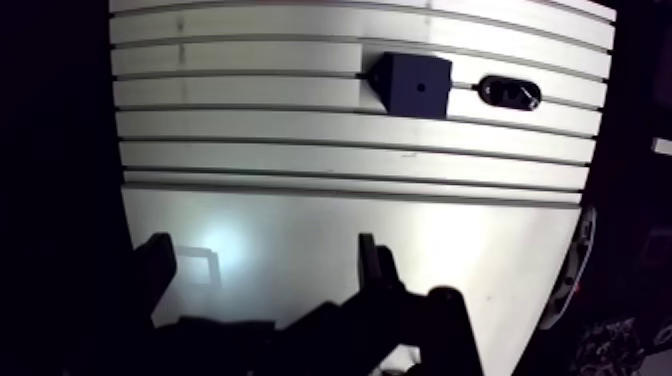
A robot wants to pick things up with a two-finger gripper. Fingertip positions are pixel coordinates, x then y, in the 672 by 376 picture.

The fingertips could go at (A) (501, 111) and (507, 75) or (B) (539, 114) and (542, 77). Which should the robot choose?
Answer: A

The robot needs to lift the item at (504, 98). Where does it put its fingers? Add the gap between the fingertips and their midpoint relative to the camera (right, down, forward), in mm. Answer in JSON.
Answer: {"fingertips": [[510, 113], [513, 75]], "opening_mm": 58, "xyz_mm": [265, -153, 504]}

